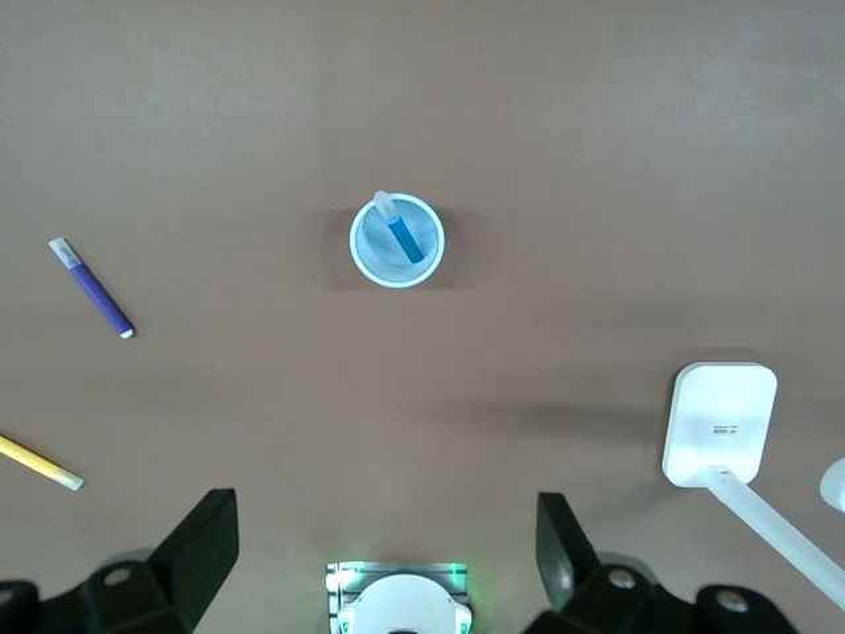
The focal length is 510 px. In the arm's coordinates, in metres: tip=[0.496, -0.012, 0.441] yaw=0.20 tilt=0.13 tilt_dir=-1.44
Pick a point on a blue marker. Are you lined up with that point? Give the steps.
Blue marker: at (403, 234)
Going straight down, the gripper lands at: (415, 276)
Error right in the image ≈ -0.011 m
Error up in the image ≈ 0.053 m
Image right, in the arm's axes = (cos(yaw), sin(yaw)) = (cos(0.20), sin(0.20)) = (0.980, 0.199)
Image up, in the arm's axes = (-sin(yaw), cos(yaw)) = (-0.199, 0.980)
Move = error right · image right + error up · image up = -0.011 · (0.980, 0.199) + 0.053 · (-0.199, 0.980) = (-0.021, 0.050) m
Goal = tip + move = (0.496, -0.012) + (-0.021, 0.050) = (0.475, 0.038) m
Length of the move = √((-0.021)² + 0.050²) = 0.054 m
Lined up (within 0.02 m)? 0.054 ≥ 0.02, so no
